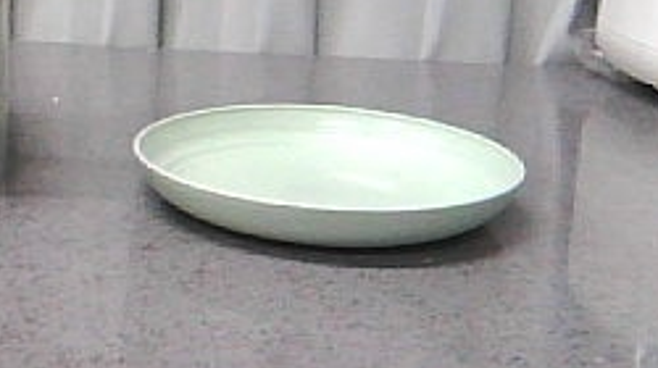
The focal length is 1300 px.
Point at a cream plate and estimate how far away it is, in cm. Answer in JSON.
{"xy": [285, 172], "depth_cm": 71.3}
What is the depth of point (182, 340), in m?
0.51
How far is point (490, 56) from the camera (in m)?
1.07
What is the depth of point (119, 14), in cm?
107.8
